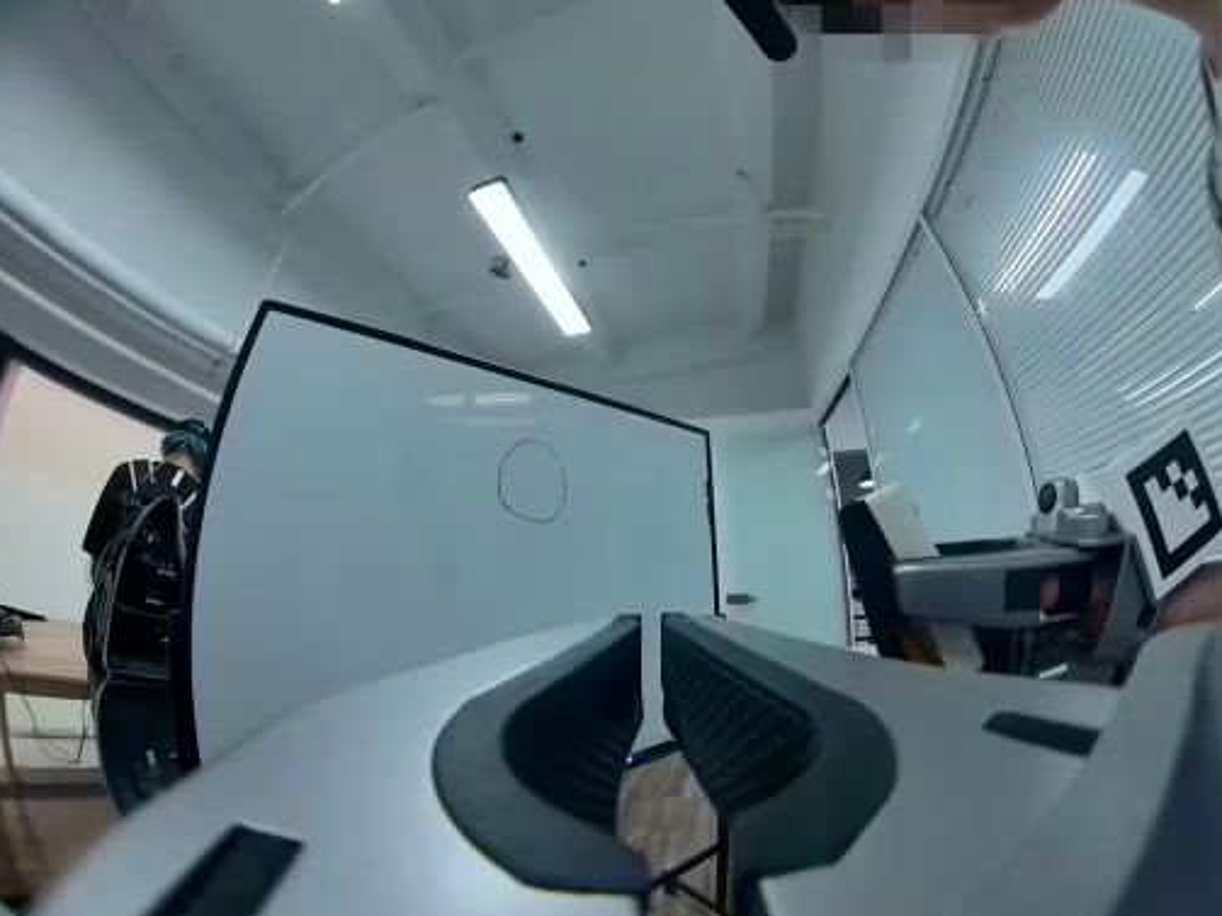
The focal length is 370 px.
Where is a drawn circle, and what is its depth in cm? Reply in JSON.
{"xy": [530, 482], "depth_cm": 74.5}
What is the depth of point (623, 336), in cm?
336.3
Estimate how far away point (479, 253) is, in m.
2.145
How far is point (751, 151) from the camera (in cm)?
165.1
